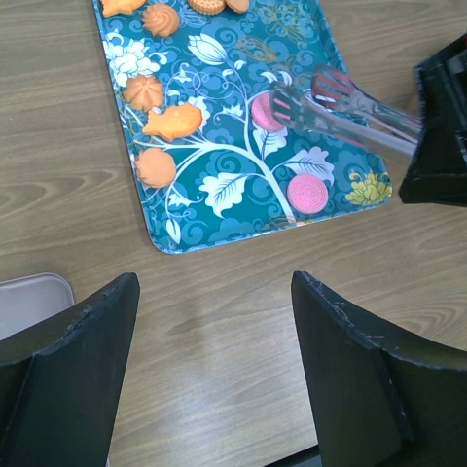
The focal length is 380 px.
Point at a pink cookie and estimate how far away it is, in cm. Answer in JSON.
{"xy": [306, 192], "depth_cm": 39.5}
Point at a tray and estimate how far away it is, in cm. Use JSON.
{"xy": [222, 58], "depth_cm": 42.5}
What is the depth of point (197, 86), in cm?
41.0
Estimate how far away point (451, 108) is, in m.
0.23
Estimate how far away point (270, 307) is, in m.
0.37
